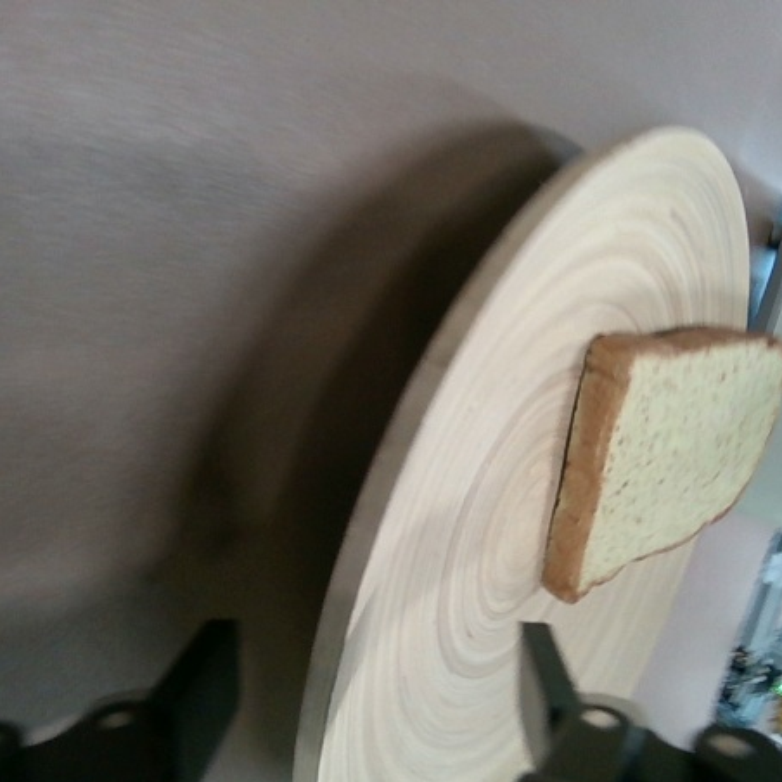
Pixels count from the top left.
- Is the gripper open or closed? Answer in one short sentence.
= The gripper is open, with a wide gap between its two fingers.
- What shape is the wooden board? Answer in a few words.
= Round and flat
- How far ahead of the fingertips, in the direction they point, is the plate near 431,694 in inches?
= 2.4
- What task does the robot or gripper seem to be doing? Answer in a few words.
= Possibly picking up or placing bread
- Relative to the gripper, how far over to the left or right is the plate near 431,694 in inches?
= right: 0.6
